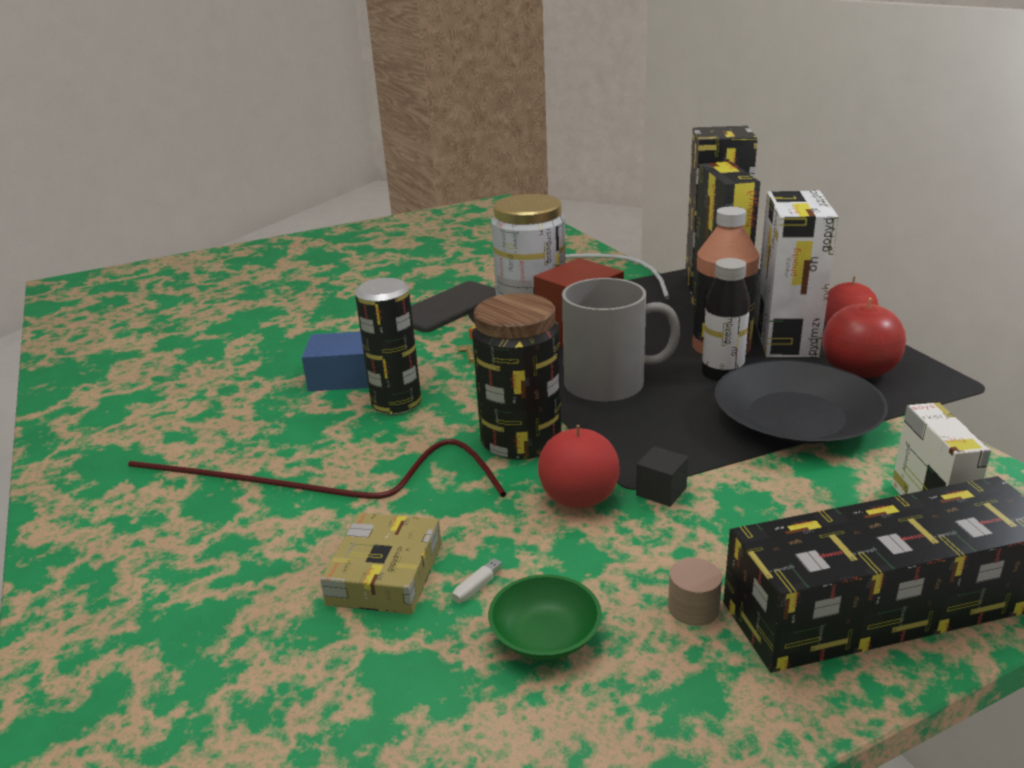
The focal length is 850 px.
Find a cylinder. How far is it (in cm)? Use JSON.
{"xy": [694, 591], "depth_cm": 58.1}
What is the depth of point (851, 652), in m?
0.564
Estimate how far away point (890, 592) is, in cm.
54.6
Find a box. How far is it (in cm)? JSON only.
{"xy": [382, 563], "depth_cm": 63.0}
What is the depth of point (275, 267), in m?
1.293
